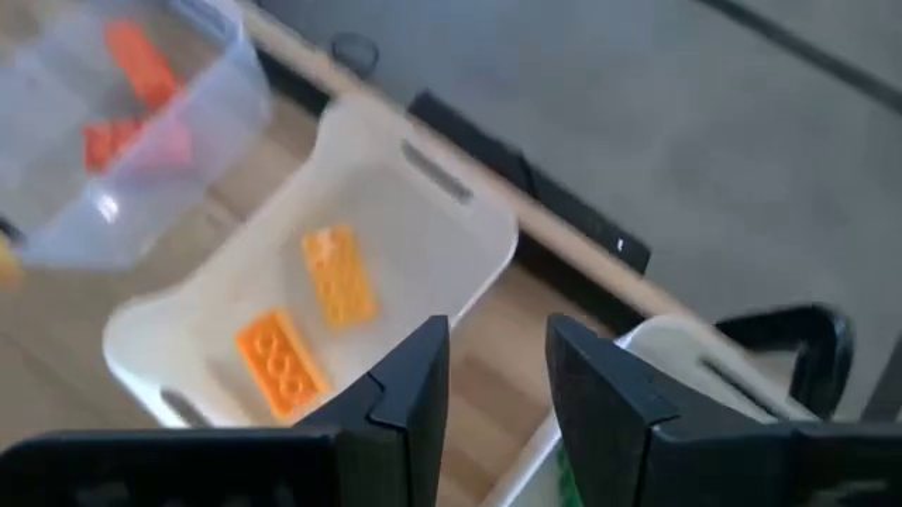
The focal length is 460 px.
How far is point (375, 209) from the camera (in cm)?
34.3
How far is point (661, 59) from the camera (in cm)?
129.6
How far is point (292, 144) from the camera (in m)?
0.363
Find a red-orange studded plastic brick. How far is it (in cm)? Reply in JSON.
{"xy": [289, 378], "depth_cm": 28.1}
